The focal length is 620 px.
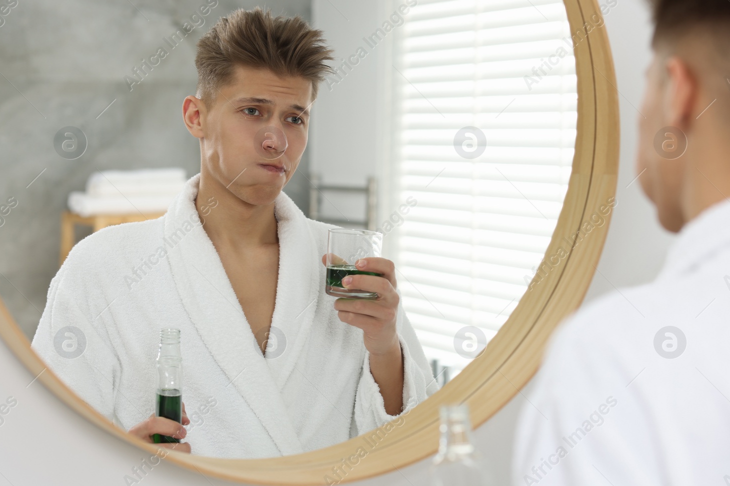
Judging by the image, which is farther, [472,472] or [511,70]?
[511,70]

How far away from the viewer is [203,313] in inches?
27.8

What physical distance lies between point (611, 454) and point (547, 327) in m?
0.28

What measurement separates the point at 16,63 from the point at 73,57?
10 centimetres

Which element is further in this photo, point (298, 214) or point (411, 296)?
point (411, 296)

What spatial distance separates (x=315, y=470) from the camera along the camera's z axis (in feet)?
1.55

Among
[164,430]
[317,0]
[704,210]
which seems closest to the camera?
[704,210]

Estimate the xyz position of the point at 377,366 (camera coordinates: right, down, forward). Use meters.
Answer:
(0.02, 0.16, 0.78)

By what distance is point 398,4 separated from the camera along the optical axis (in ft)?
4.45

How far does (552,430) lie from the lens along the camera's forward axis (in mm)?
274

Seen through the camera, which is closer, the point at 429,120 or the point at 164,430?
the point at 164,430

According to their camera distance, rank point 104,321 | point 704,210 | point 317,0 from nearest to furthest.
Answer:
point 704,210, point 104,321, point 317,0

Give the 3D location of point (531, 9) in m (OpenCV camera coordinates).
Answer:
(0.32, -0.45, 1.19)

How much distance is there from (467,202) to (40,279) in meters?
0.87

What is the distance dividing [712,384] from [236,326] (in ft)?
1.77

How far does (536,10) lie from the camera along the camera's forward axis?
118 cm

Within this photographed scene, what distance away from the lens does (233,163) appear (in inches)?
32.1

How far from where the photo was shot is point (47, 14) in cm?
117

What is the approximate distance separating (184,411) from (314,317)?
0.64 ft

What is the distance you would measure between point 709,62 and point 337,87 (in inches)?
43.4

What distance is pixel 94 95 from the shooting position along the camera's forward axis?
1213 mm

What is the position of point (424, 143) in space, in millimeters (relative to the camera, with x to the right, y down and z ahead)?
(134, -225, 1394)

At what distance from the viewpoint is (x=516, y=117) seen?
1.25m
